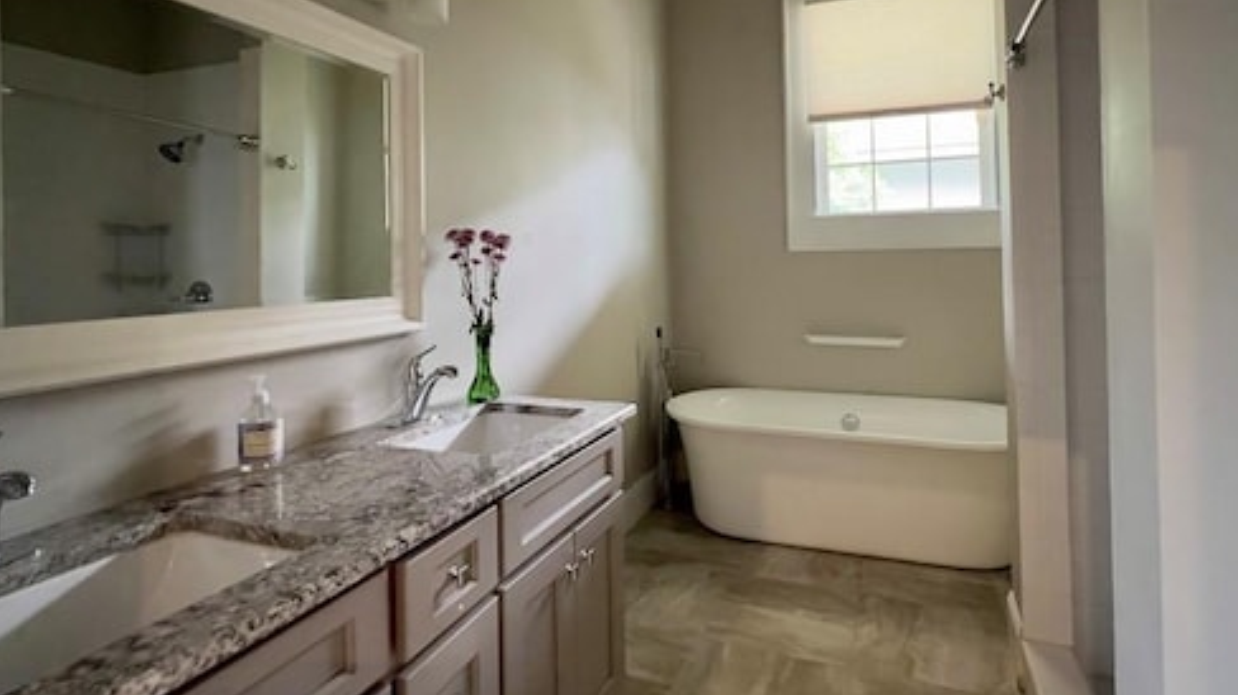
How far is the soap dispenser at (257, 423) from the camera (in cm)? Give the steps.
Endpoints: (260, 375), (260, 468)
True size ~ 17.8 cm
Size in pixels = 468 - 375 = 93 px
Focal length ~ 650 px
Distance = focal length * true size / size in pixels = 650 * 17.8 / 93 = 124.4 cm
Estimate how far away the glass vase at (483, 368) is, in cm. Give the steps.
Endpoints: (483, 325), (483, 404)
True size ~ 21.4 cm
Size in pixels = 404 - 325 = 79 px
Distance = focal length * true size / size in pixels = 650 * 21.4 / 79 = 176.1 cm
